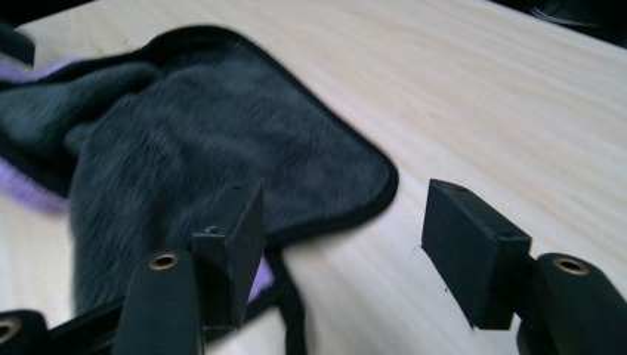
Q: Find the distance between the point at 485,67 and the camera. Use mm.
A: Maybe 267 mm.
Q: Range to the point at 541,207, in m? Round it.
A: I'd say 0.19 m.
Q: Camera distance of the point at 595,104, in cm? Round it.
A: Roughly 23 cm.
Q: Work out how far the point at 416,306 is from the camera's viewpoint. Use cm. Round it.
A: Close to 16 cm.
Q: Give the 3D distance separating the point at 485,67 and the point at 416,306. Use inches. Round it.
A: Just about 8 in.
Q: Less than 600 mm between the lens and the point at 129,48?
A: Yes.
